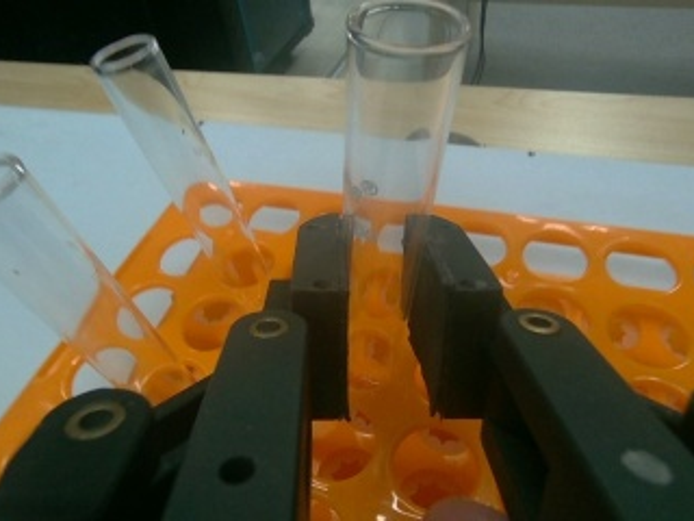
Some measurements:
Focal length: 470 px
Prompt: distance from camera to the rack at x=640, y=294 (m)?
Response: 0.127 m

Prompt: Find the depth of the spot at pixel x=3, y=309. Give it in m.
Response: 0.214 m

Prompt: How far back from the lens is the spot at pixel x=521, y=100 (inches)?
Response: 12.5 in

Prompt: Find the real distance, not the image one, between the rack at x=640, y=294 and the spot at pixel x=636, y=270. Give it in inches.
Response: 0.7 in

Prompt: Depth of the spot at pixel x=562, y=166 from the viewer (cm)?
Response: 23.9 cm

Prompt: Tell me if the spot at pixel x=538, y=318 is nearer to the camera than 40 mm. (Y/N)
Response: N

